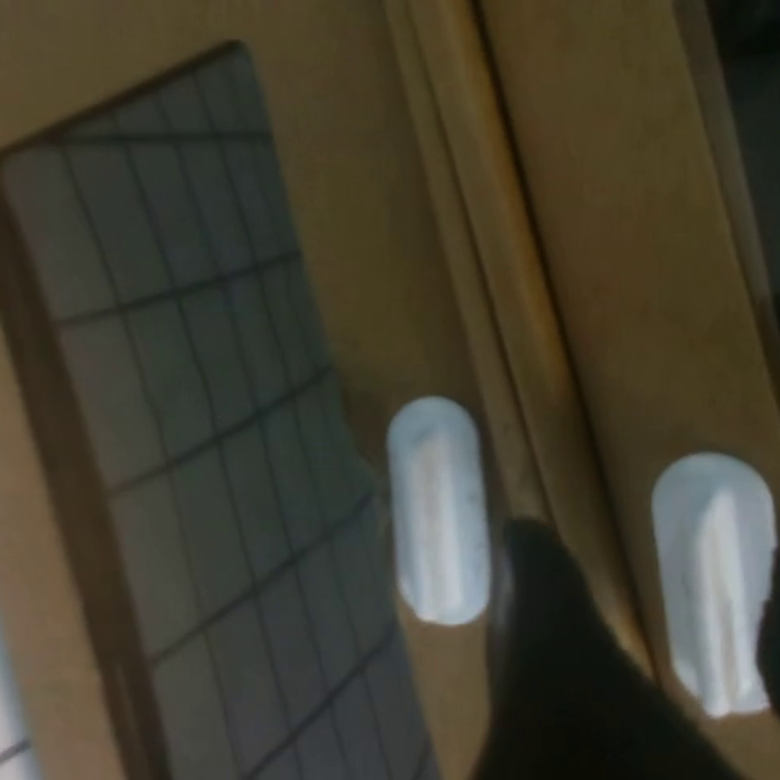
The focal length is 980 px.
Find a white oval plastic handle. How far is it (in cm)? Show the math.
Position in the image: (431, 437)
Edges: (431, 397), (447, 625)
Size in pixels = √((447 - 431)² + (625 - 397)²) = 229 px
Actual size ≈ 4.0 cm
Depth = focal length × actual size / size in pixels = 980 × 4.0 / 229 = 17.1 cm
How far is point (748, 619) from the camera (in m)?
0.144
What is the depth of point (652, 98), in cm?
14.5
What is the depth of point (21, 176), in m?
0.226
